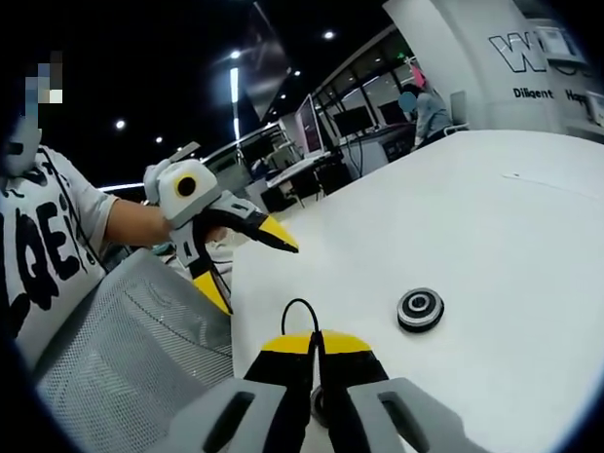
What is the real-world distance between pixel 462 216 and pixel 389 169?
40.8 centimetres

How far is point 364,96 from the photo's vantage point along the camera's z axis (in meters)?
3.417

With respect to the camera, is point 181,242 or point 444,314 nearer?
point 444,314

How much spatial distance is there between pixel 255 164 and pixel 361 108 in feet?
7.319

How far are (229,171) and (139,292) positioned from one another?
491.2 centimetres

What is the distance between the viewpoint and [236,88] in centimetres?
268.7

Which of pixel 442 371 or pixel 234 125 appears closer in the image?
pixel 442 371

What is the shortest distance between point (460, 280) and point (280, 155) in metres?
4.266

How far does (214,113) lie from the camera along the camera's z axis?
3.505 meters

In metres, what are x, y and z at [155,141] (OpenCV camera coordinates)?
(-2.993, -1.740, 3.143)

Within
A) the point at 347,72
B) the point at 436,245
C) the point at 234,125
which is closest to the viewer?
the point at 436,245

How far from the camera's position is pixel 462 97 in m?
1.220

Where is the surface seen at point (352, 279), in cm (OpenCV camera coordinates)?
(6.5, 6.8, 25.4)

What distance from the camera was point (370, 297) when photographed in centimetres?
21.0

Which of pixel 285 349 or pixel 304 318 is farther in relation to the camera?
pixel 304 318

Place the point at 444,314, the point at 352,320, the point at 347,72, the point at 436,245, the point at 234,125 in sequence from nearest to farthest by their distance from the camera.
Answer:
the point at 444,314 → the point at 352,320 → the point at 436,245 → the point at 347,72 → the point at 234,125

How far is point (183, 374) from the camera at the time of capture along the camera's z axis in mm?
157

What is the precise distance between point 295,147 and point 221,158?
74.94 inches

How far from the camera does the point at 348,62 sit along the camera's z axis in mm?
3105

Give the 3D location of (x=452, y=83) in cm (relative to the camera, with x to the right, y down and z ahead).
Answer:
(154.3, -153.2, 131.2)

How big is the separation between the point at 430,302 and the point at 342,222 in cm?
28.7

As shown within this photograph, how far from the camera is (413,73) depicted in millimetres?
1594

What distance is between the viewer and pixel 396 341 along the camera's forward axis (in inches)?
5.80
